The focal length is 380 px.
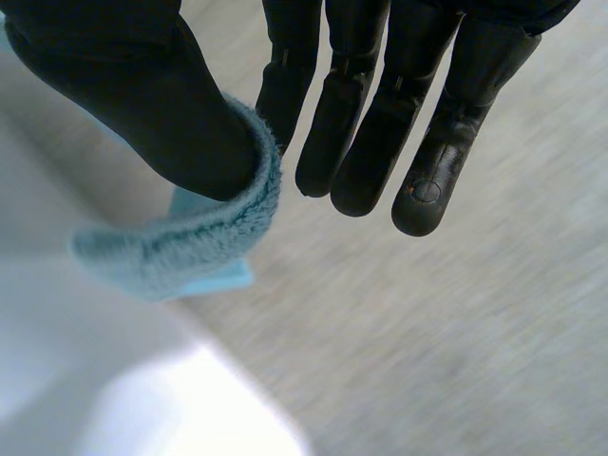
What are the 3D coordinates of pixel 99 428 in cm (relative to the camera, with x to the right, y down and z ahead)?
(-23.5, 23.8, 43.2)

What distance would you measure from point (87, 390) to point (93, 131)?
1.255 ft

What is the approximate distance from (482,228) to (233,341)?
436 mm

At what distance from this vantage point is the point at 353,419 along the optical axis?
1.995ft

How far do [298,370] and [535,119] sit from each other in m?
0.546

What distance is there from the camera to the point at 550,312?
0.596 metres

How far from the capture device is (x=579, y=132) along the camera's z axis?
1.899 ft

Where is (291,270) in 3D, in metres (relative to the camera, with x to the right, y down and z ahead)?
(-0.015, 0.072, 0.597)

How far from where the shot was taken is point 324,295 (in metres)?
0.599

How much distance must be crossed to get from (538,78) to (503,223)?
0.231 metres

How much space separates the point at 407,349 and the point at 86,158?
23.47 inches

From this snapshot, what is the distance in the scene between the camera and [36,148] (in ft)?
1.939

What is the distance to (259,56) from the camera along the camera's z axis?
0.579 meters

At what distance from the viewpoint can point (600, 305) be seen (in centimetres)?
59.4

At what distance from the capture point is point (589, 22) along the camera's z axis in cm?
56.7

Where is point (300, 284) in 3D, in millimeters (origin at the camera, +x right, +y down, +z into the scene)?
(0, 95, 598)

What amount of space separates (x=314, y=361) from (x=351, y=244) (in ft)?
0.650

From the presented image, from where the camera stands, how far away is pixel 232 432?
571 mm
